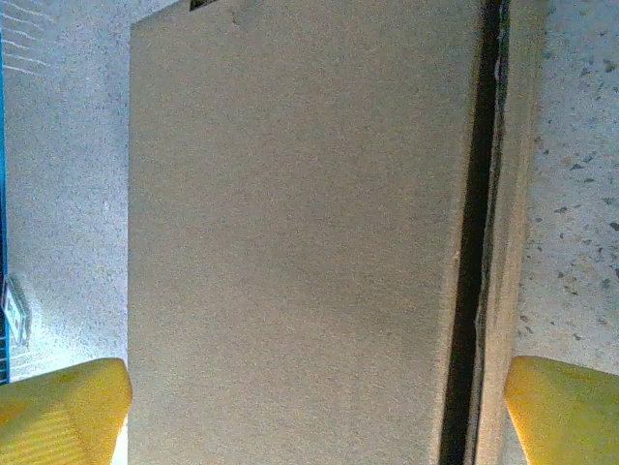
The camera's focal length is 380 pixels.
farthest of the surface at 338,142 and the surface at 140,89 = surface at 140,89
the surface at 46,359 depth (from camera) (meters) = 0.451
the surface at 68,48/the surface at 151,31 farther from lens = surface at 68,48
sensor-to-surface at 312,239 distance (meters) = 0.109
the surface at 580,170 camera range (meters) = 0.110
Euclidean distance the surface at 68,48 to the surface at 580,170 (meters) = 0.427
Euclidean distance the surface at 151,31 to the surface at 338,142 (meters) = 0.112
